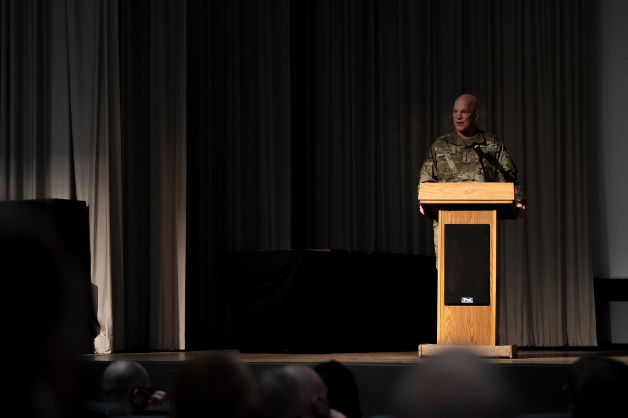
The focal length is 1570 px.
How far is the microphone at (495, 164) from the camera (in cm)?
970.3
